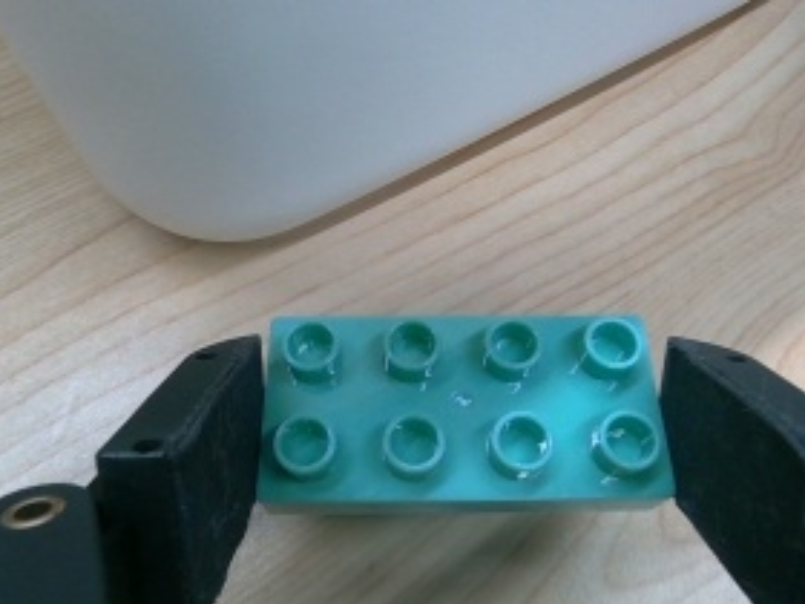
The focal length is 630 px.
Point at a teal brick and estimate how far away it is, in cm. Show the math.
Position in the image: (438, 412)
Edges: (265, 414), (659, 414)
Span in pixels = 659 - 265 = 394 px
Physical span ≈ 5.9 cm
Depth = focal length * physical span / span in pixels = 630 * 5.9 / 394 = 9.4 cm
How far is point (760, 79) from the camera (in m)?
0.181
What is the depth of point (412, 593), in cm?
11.6
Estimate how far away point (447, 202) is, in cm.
15.6
